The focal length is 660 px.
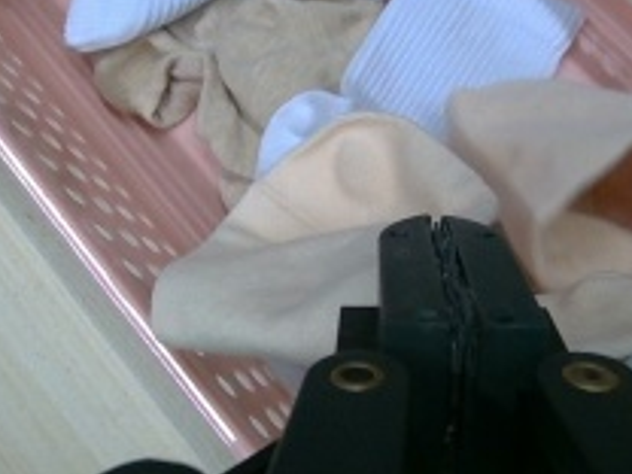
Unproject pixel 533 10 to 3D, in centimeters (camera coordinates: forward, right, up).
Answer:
(25.2, 8.6, 8.9)

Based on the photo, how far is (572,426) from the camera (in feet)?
0.206

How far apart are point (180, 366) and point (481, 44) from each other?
6.55 inches

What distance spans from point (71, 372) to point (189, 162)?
9.6 cm

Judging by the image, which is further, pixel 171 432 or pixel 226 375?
pixel 171 432

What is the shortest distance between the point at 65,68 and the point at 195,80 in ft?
0.216

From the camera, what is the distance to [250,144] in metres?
0.258

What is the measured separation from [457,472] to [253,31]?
21.5 cm

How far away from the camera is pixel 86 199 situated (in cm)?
21.6

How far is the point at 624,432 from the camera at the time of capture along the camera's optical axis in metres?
0.062

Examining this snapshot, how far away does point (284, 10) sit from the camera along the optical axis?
0.863ft

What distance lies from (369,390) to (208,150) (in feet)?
0.713

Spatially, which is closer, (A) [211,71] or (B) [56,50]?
(A) [211,71]

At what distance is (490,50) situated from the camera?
9.96 inches

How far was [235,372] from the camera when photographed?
20.5 cm

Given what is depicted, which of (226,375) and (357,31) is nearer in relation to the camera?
(226,375)

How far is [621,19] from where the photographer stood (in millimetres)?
250

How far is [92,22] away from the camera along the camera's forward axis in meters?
0.273

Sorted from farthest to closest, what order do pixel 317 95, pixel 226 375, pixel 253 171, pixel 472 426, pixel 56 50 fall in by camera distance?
1. pixel 56 50
2. pixel 253 171
3. pixel 317 95
4. pixel 226 375
5. pixel 472 426

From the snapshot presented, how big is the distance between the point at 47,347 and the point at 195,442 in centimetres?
7.2

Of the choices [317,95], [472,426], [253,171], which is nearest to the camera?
[472,426]

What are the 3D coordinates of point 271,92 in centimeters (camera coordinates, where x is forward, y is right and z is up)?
(25.1, -1.6, 5.4)

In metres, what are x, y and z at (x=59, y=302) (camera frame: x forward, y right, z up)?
(0.277, -0.103, -0.026)
